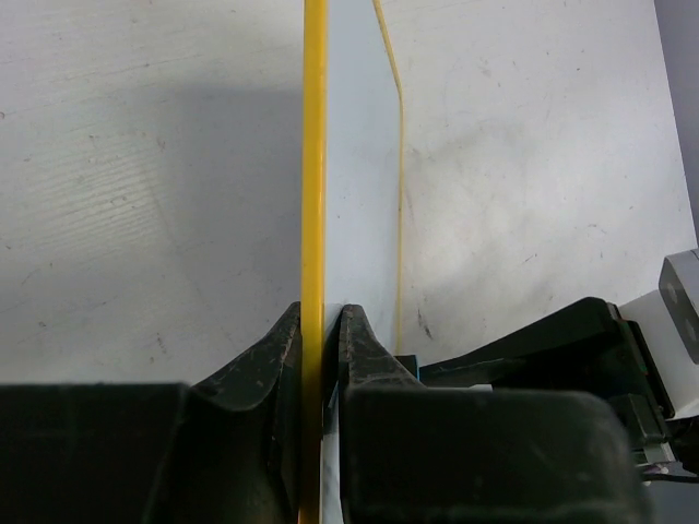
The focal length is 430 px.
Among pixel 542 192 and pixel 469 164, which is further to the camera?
pixel 542 192

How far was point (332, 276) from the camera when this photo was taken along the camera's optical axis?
0.436ft

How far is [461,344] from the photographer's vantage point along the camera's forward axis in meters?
0.358

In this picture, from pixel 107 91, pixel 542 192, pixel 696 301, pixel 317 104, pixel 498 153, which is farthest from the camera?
pixel 542 192

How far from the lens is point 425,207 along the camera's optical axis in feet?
1.091

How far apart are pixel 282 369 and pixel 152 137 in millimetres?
186

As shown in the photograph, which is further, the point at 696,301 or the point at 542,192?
the point at 542,192

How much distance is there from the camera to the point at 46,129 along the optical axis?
0.673 feet

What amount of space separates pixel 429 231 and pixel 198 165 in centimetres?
17.9

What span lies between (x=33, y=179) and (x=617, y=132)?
1.786 feet

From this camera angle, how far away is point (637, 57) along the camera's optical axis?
1.625 feet

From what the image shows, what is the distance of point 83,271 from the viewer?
21.5 cm

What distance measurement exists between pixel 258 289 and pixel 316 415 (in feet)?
0.522

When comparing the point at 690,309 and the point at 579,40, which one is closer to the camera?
the point at 690,309

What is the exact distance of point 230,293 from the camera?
25.5 cm

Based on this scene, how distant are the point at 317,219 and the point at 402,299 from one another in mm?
210

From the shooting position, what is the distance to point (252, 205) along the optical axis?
26.0cm

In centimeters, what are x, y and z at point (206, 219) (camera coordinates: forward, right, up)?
(24.6, -7.7, 2.7)

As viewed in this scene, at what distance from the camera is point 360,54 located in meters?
0.170

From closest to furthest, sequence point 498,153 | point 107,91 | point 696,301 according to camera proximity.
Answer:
point 696,301, point 107,91, point 498,153

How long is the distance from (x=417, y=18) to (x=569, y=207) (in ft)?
0.797

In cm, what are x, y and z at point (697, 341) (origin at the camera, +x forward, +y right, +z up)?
(18.2, 15.3, -3.2)

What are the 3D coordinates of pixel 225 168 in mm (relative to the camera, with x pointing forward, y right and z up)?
(251, -68, 57)
